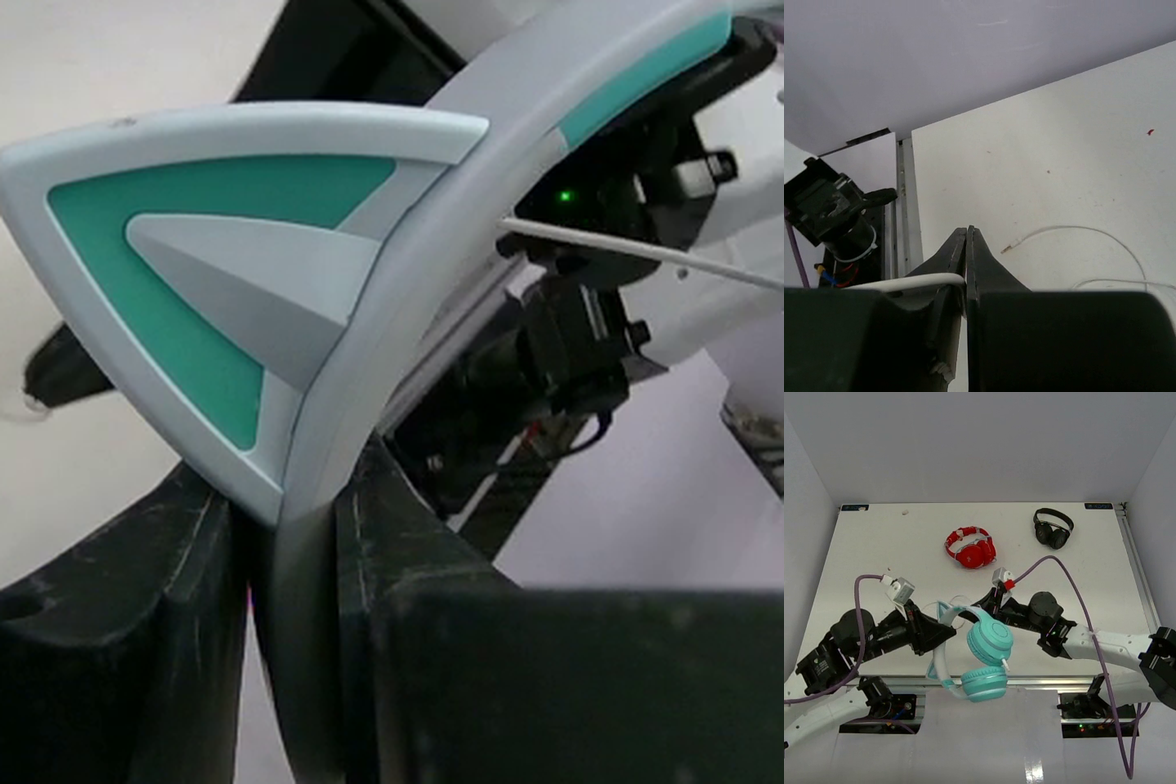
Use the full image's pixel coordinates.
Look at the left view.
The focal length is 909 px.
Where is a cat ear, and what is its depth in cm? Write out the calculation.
Location: (236, 238)
Edge pixels: (46, 136), (354, 308)
Apparent size = sqrt((354 - 46)^2 + (308 - 136)^2) = 353 px
True size: about 3.5 cm
Distance = focal length * true size / apparent size = 909 * 3.5 / 353 = 9.0 cm
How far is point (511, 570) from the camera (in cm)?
59.9
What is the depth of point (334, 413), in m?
0.100
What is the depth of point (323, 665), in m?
0.110
